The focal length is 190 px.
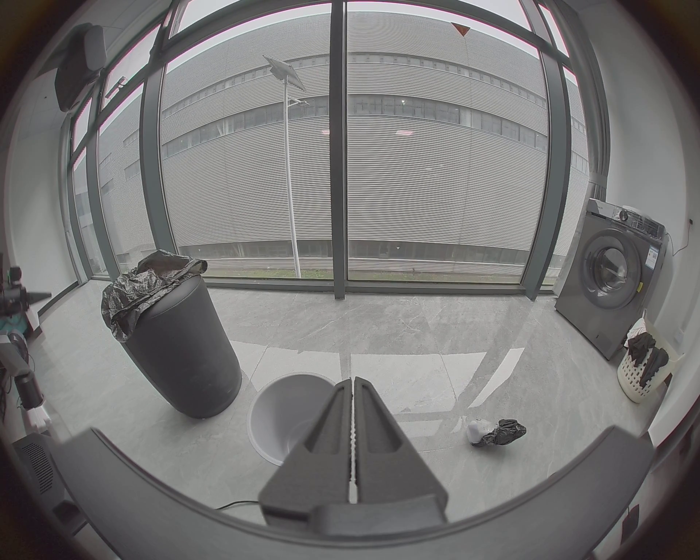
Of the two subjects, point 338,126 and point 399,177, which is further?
point 399,177

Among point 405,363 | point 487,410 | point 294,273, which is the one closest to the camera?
point 487,410

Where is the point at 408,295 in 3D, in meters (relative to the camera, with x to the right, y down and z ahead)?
(0.385, 0.095, 1.184)

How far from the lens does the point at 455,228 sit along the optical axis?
3.684ft

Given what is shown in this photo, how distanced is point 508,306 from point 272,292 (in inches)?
63.43

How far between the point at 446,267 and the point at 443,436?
1.077 metres

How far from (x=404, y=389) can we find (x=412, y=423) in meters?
0.133

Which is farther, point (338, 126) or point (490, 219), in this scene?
point (490, 219)

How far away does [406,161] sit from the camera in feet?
3.158

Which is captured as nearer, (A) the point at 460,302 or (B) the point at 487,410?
(B) the point at 487,410

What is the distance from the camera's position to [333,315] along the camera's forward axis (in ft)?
3.337

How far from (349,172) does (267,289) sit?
0.945 metres

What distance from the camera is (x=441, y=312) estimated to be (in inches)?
39.51

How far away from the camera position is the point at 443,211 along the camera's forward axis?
1082 mm

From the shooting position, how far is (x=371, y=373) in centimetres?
68.9

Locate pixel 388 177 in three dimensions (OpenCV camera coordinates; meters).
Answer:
(0.233, -0.614, 1.015)

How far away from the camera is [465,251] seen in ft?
3.887

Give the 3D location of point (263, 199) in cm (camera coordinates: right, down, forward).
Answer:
(-56.4, -52.9, 110.9)

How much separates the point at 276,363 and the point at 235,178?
1173 mm

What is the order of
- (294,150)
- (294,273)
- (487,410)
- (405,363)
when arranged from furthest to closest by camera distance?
(294,273) → (294,150) → (405,363) → (487,410)

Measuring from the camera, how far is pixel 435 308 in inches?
40.99

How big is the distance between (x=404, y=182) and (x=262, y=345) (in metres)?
1.186

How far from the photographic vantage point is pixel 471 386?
23.08 inches
